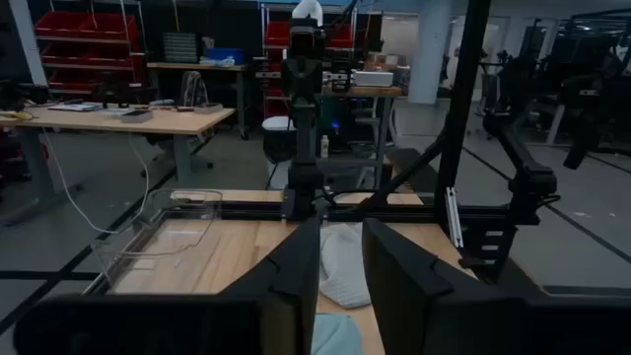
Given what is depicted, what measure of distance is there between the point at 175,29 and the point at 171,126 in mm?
2747

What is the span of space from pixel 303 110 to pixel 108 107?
2.27 meters

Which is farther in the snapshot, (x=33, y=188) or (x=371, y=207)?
(x=33, y=188)

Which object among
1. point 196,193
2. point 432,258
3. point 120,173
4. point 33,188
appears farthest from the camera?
point 120,173

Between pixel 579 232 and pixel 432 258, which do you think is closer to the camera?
pixel 432 258

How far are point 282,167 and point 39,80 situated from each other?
112.10 inches

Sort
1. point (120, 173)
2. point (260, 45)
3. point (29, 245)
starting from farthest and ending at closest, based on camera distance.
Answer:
point (260, 45)
point (120, 173)
point (29, 245)

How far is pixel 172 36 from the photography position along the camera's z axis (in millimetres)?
3885

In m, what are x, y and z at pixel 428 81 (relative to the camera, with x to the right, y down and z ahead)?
(1.956, -1.764, 5.633)

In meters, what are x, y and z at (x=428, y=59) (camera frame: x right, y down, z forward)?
(1.911, -2.099, 5.497)

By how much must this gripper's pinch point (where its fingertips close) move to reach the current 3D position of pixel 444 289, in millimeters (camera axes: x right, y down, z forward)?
(14, 2, -49)

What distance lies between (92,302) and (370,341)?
21.30 inches

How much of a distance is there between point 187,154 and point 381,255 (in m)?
2.45

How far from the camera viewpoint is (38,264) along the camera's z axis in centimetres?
200.2

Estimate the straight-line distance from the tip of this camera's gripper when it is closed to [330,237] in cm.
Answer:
60.7

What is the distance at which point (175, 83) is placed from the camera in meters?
3.97

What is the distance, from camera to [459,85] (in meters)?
0.73

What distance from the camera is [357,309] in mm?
568

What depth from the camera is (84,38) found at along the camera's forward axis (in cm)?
362.7

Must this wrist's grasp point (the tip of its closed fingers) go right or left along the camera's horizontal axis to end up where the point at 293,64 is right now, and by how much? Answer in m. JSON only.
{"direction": "left", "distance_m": 0.055}

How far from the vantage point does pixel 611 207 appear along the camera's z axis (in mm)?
3099

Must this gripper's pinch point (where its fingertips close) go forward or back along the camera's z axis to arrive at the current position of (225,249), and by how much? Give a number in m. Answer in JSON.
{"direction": "forward", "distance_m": 0.609}

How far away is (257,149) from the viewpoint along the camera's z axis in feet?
13.00

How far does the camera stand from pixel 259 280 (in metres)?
0.07

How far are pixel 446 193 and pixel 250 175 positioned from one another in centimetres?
259.7

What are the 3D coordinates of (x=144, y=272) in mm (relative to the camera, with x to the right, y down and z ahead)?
(-349, 184, 638)

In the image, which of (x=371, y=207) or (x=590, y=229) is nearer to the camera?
(x=371, y=207)
